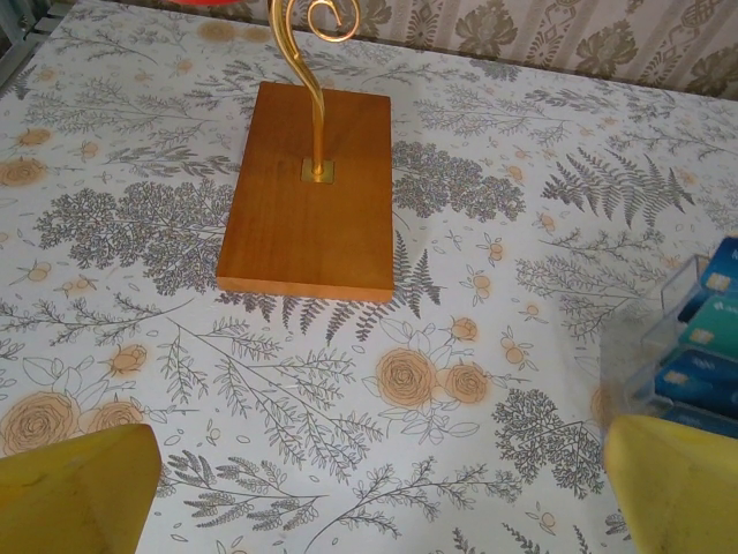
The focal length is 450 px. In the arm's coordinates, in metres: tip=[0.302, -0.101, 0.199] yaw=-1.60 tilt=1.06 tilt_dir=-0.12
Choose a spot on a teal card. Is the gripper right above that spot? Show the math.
Teal card: pixel (710, 331)
Going straight down, the gripper lands at: (327, 529)
Offset right in the picture ≈ 0.207 m
Offset up in the picture ≈ 0.091 m
Picture right, in the arm's axes = (cos(yaw), sin(yaw)) = (cos(-1.60), sin(-1.60)) = (-0.029, -1.000)
Picture up, in the arm's axes = (-sin(yaw), cos(yaw)) = (1.000, -0.029)
Move = offset right × picture right + offset up × picture up = 0.207 × (-0.029, -1.000) + 0.091 × (1.000, -0.029) = (0.085, -0.210) m
Goal = tip + move = (0.302, -0.101) + (0.085, -0.210) = (0.387, -0.311) m
Length of the move = √(0.085² + (-0.210)²) = 0.227 m
Lined up (within 0.02 m)? 0.227 ≥ 0.02, so no
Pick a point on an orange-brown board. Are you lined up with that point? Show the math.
Orange-brown board: pixel (301, 239)
Going straight down, the gripper lands at: (327, 529)
Offset right in the picture ≈ -0.028 m
Offset up in the picture ≈ 0.179 m
Picture right, in the arm's axes = (cos(yaw), sin(yaw)) = (cos(-1.60), sin(-1.60)) = (-0.029, -1.000)
Picture up, in the arm's axes = (-sin(yaw), cos(yaw)) = (1.000, -0.029)
Move = offset right × picture right + offset up × picture up = -0.028 × (-0.029, -1.000) + 0.179 × (1.000, -0.029) = (0.180, 0.023) m
Goal = tip + move = (0.302, -0.101) + (0.180, 0.023) = (0.482, -0.078) m
Length of the move = √(0.180² + 0.023²) = 0.181 m
Lined up (within 0.02 m)? 0.181 ≥ 0.02, so no
